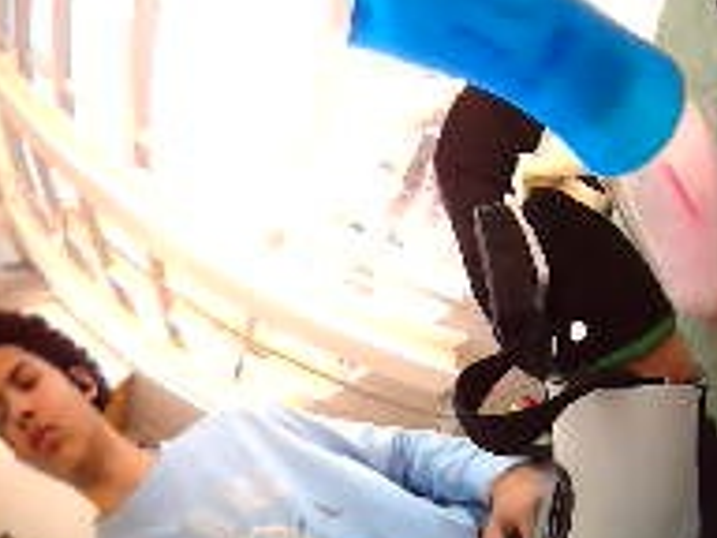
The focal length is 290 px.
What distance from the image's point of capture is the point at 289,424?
0.435 meters

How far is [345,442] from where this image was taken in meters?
0.443

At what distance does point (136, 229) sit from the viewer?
1.329 m

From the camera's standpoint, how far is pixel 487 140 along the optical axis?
496 mm

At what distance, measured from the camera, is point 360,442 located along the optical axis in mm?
451

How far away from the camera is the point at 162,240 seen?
130.1 cm
